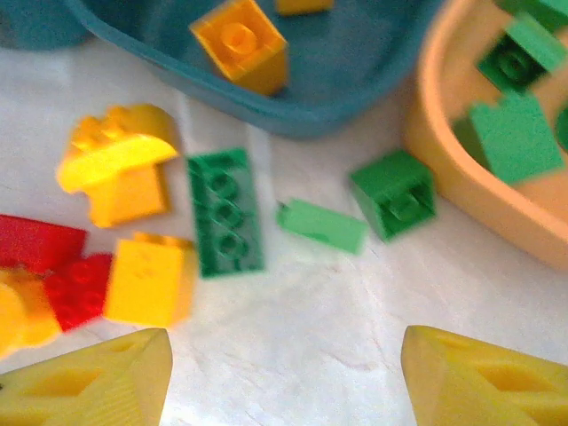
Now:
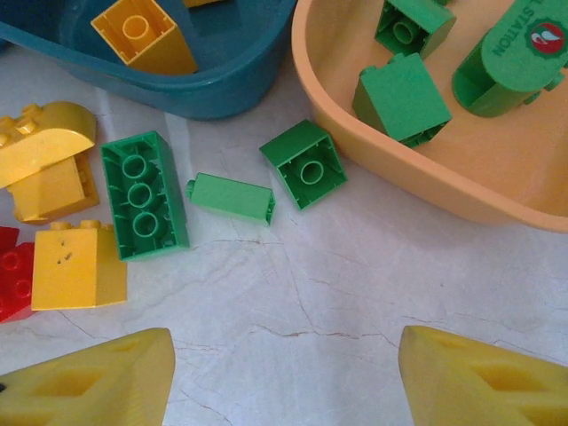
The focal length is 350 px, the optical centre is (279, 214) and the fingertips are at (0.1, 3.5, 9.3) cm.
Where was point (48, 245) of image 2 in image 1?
[130, 256]
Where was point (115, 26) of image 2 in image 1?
[217, 35]
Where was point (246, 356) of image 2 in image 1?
[314, 383]
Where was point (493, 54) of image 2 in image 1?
out of view
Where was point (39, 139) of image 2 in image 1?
[125, 145]
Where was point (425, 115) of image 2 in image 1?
[537, 160]
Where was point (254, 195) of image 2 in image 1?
[346, 227]
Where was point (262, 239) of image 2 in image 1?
[340, 266]
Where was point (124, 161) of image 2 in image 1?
[209, 175]
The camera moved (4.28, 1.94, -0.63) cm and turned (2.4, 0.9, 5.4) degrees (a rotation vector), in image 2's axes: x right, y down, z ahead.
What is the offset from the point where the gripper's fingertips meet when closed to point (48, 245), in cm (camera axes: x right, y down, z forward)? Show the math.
Match in image 1: (130, 256)
Lens distortion: small
With the camera's turn undone = (130, 256) rotated by (-2.4, -0.9, -5.4) degrees = (128, 286)
Disparity in x = 128 - 48 = 80 px
Pixels from centre = 128 - 279 = -151 px
Depth = (focal length * move right - pixels from centre * move ahead) / disparity = (350 * 4.28 - (-151) * (-0.63)) / 80 = (1498 - 95.13) / 80 = 1402.87 / 80 = 17.5 cm
Right of the camera ≈ -11.7 cm
Down from the camera ≈ 1.6 cm
From the fingertips = (right, down, depth) - fingertips = (-11.7, 1.6, 17.5) - (0.1, 3.5, 9.3) = (-11.8, -1.9, 8.2) cm
Would the fingertips close on that exact spot? no
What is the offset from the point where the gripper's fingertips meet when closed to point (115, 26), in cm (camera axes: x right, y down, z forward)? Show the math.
Match in image 1: (217, 35)
Lens distortion: small
With the camera's turn undone = (217, 35) rotated by (-2.4, -0.9, -5.4) degrees = (197, 59)
Disparity in x = 197 - 115 = 82 px
Pixels from centre = 197 - 279 = -82 px
Depth = (focal length * move right - pixels from centre * move ahead) / disparity = (350 * 4.28 - (-82) * (-0.63)) / 82 = (1498 - 51.66) / 82 = 1446.34 / 82 = 17.6 cm
Right of the camera = (x - centre x) * depth / focal length = (115 - 279) * 17.6 / 350 = -8.2 cm
Down from the camera = (y - centre y) * depth / focal length = (26 - 214) * 17.6 / 350 = -9.5 cm
From the fingertips = (right, down, depth) - fingertips = (-8.2, -9.5, 17.6) - (0.1, 3.5, 9.3) = (-8.3, -13.0, 8.3) cm
Would the fingertips close on that exact spot? no
